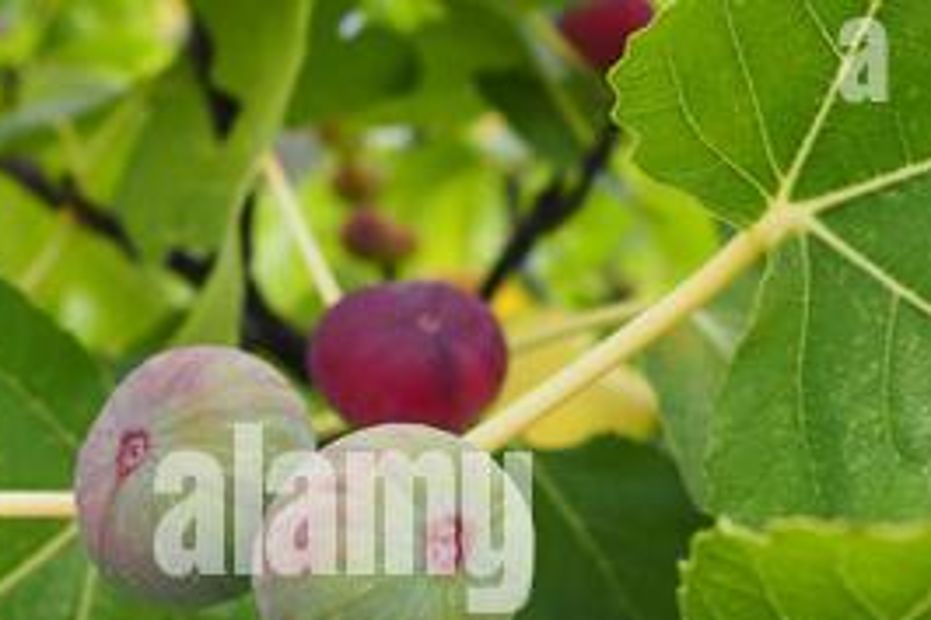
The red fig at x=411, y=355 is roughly 1.5 inches across.
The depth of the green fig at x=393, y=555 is 20.6 inches.
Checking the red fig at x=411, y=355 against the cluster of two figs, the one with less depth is the cluster of two figs.
